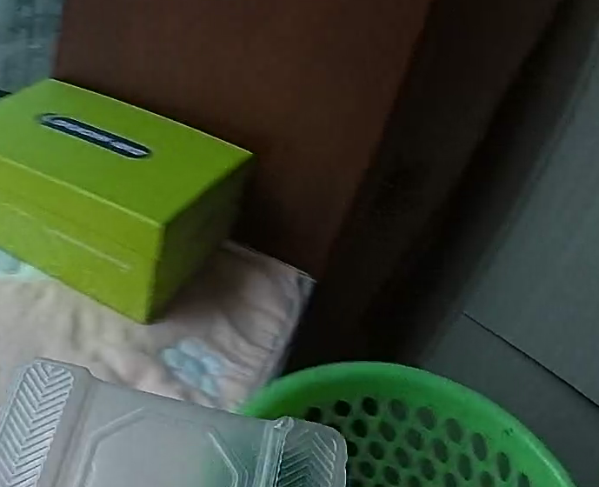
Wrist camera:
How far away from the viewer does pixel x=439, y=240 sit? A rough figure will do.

82cm

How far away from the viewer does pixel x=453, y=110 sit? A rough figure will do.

71cm

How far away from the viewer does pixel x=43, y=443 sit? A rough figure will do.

9cm

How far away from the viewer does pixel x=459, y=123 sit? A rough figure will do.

72cm

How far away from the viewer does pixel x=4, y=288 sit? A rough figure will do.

34cm

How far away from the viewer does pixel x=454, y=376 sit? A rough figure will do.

77cm

